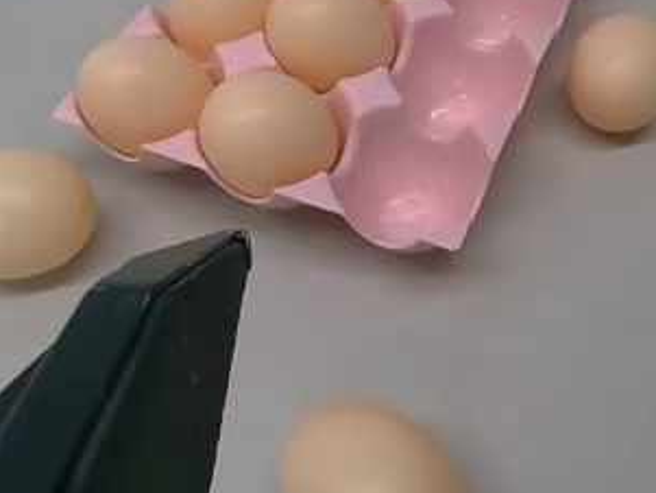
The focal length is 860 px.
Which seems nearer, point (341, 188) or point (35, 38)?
point (341, 188)

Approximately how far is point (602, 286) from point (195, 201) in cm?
13.0

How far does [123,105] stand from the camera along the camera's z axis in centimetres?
25.9

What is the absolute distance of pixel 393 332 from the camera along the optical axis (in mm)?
243

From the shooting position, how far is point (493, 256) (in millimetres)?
259

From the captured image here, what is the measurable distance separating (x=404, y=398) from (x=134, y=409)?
0.543 ft

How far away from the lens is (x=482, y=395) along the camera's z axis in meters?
0.230

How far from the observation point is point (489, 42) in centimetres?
29.6

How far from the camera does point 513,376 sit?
9.17 inches

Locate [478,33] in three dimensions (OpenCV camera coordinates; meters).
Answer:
(0.053, -0.075, 0.298)

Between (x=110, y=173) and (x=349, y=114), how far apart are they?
8.4 cm

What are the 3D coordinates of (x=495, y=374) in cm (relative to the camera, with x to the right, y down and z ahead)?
(4.6, 3.5, 23.3)

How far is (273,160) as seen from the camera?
0.249m

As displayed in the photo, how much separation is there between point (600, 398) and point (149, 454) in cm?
17.8

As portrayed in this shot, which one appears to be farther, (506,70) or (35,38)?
(35,38)

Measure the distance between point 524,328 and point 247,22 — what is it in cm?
13.2

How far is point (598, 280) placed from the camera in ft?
0.823

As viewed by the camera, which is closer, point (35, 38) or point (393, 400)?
point (393, 400)

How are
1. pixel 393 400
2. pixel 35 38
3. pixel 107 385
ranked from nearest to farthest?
pixel 107 385 → pixel 393 400 → pixel 35 38

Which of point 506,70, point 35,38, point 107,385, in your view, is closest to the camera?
point 107,385

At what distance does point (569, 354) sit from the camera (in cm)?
23.6

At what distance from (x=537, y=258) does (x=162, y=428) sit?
0.644ft

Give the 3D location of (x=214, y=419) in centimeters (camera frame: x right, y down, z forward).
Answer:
(-1.2, 1.8, 9.4)
